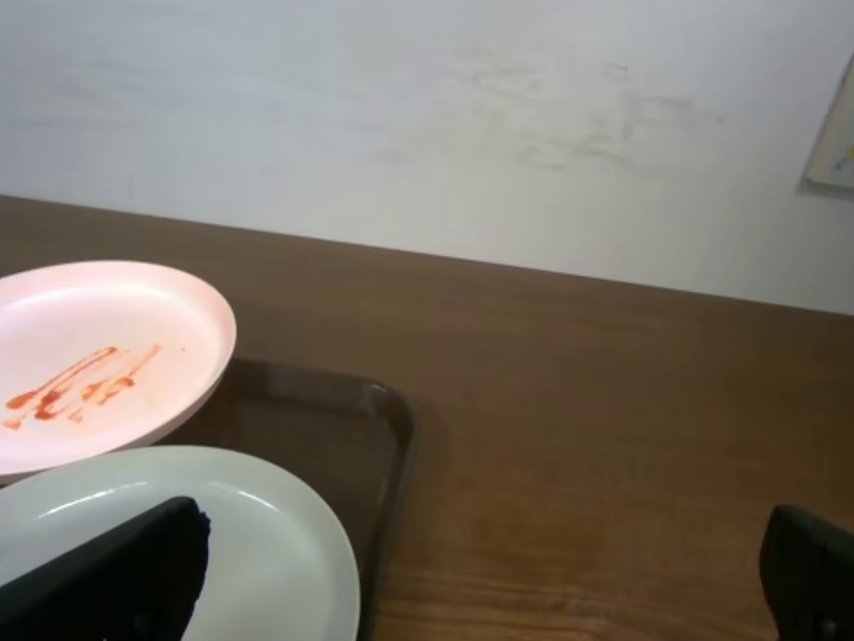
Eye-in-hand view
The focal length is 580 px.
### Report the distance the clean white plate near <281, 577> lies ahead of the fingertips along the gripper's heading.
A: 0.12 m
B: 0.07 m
A

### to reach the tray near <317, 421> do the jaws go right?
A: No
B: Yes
A

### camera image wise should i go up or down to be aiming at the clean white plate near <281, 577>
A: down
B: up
A

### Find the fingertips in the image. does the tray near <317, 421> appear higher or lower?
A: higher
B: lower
A

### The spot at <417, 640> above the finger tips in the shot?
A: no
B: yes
A

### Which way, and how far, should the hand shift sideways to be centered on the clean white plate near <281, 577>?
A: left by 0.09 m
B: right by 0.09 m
A

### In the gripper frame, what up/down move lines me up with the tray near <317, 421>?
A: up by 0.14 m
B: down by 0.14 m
B

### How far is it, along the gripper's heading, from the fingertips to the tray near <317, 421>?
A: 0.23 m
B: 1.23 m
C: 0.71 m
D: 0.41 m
A

